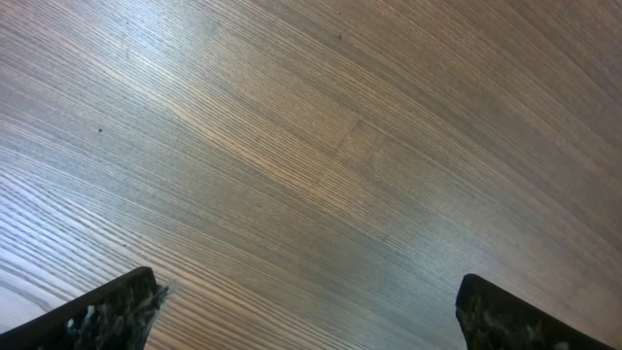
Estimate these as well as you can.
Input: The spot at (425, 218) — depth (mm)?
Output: 363 mm
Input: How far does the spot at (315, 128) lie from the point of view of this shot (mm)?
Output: 327 mm
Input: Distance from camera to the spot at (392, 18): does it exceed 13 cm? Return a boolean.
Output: true
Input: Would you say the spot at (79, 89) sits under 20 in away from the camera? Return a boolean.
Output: true
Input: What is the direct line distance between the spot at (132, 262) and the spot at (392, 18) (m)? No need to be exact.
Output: 0.36 m
